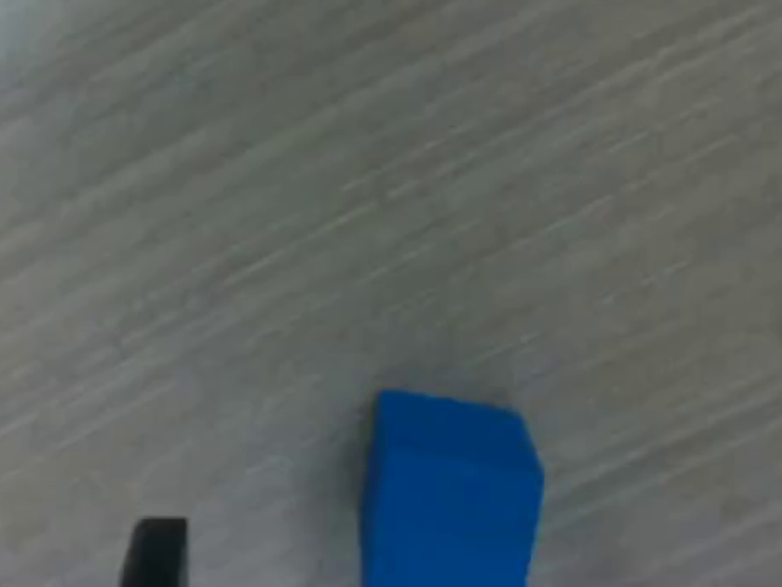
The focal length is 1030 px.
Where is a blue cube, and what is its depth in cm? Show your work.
Position in the image: (455, 477)
Endpoints: (365, 486), (538, 511)
Size in pixels = sqrt((538 - 365)**2 + (511 - 486)**2) = 175 px
Real size ~ 2.8 cm
Distance from the camera = focal length * real size / size in pixels = 1030 * 2.8 / 175 = 16.5 cm
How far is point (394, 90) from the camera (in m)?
0.18
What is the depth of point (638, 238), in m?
0.18
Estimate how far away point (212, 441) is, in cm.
18.9
